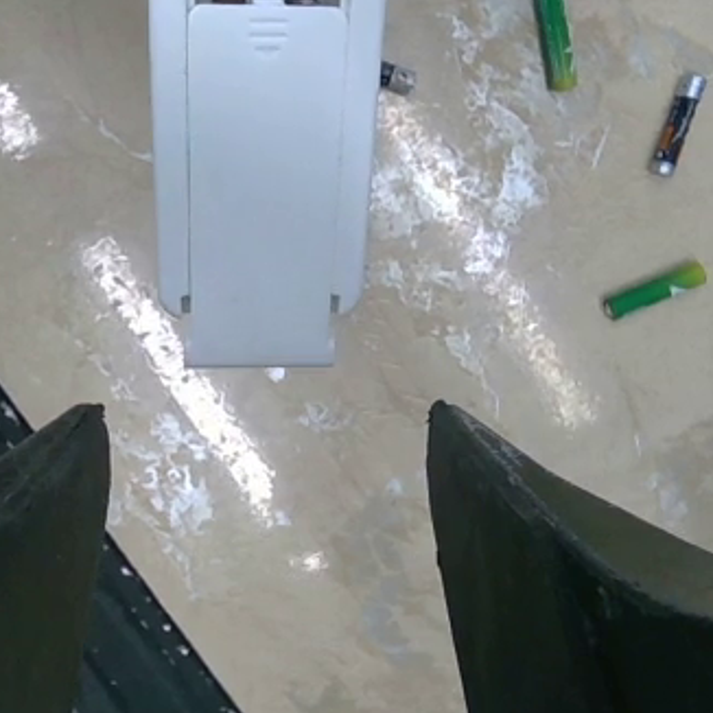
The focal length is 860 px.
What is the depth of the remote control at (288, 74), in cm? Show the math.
Actual size ≈ 3.4 cm
Opposite edges: (152, 74), (379, 74)
Size in the image = 379 - 152 = 227 px
Depth = focal length * actual size / size in the image = 860 * 3.4 / 227 = 12.9 cm
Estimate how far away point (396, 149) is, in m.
0.367
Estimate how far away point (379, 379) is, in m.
0.385
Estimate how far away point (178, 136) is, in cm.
13.3
